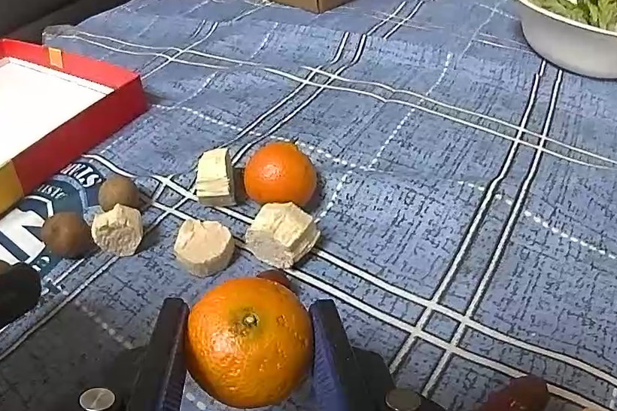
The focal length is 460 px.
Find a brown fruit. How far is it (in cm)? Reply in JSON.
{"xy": [65, 233], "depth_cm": 21.8}
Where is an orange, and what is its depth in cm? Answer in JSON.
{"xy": [250, 329], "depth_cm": 10.0}
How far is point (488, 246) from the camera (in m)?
0.191
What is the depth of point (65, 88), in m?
0.387
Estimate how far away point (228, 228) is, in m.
0.229
